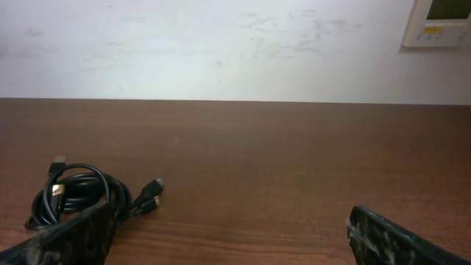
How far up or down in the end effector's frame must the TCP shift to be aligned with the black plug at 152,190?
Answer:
down 13.8cm
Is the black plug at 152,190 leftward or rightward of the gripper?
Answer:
left
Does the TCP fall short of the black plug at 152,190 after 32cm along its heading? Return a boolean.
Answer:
false
